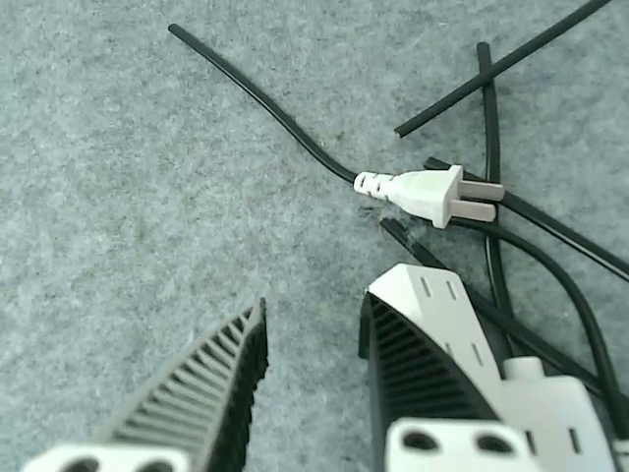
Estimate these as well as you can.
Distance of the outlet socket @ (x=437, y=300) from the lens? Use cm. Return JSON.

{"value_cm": 13.9}

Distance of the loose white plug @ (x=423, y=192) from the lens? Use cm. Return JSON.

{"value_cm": 16.0}

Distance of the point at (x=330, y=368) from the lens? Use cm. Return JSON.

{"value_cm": 16.3}

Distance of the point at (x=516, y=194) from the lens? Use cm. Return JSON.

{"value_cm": 17.1}

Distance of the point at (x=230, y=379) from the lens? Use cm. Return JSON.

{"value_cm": 9.5}

